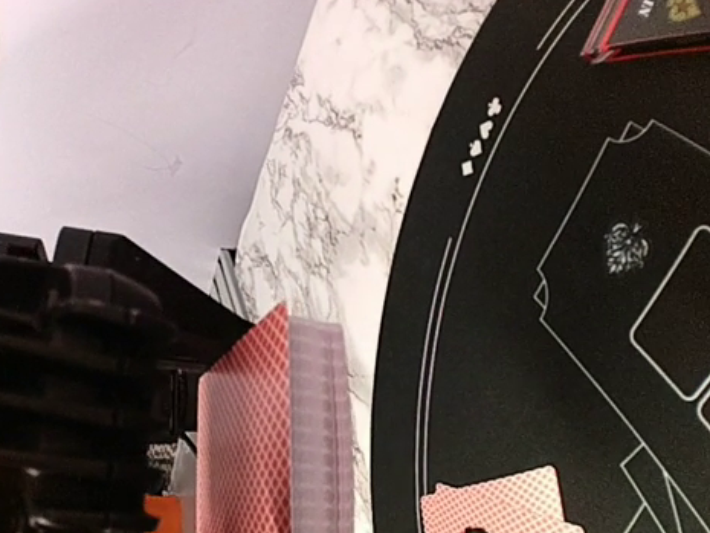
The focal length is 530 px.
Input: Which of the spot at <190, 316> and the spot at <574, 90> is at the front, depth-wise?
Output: The spot at <190, 316>.
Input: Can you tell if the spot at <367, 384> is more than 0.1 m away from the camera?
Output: Yep.
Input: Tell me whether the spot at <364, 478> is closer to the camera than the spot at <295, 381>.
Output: Nope.
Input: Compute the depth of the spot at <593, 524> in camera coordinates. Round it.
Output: 0.16 m.
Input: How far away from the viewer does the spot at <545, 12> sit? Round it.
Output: 0.21 m.
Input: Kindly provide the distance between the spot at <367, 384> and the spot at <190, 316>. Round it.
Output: 0.19 m.
